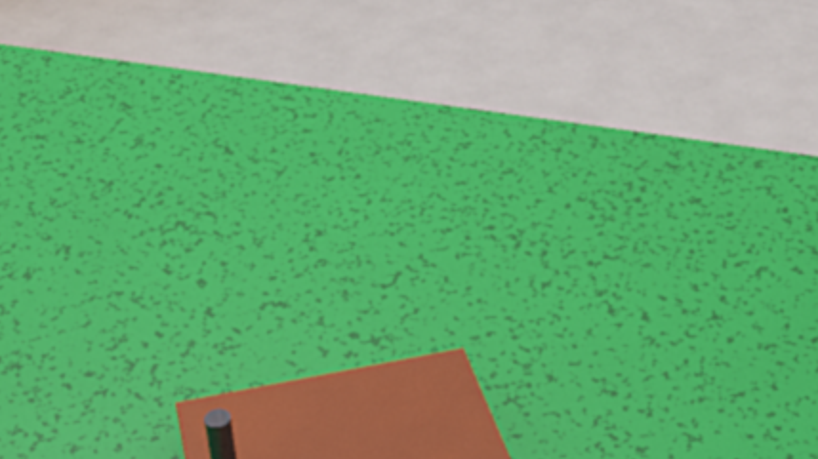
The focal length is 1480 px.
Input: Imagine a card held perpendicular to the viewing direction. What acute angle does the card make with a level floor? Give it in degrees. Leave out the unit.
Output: 54
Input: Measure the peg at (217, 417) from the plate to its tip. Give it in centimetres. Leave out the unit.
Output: 4.5
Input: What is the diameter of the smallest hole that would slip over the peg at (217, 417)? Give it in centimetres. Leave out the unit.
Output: 0.8
